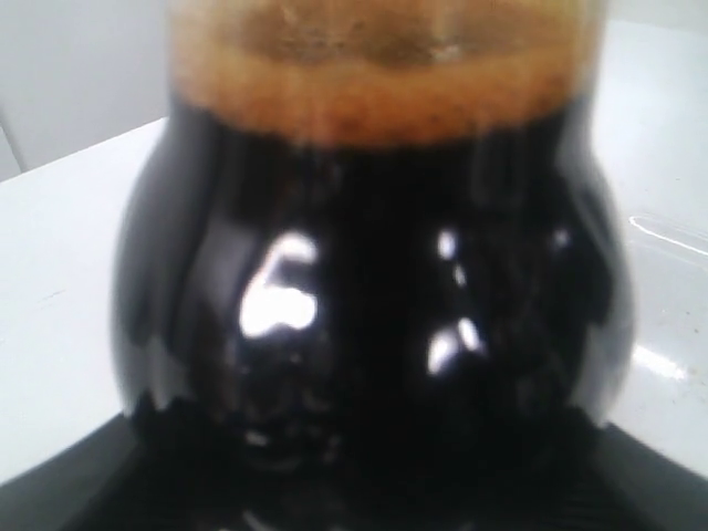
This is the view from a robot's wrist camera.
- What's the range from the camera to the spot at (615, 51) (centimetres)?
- 56.9 centimetres
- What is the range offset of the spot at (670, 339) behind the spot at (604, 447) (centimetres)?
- 19.2 centimetres
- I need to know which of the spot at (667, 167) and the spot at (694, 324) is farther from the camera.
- the spot at (667, 167)
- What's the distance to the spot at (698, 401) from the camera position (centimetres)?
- 24.2 centimetres
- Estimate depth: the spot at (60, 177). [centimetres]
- 40.2 centimetres
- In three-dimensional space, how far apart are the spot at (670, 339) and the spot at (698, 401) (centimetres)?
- 3.6 centimetres
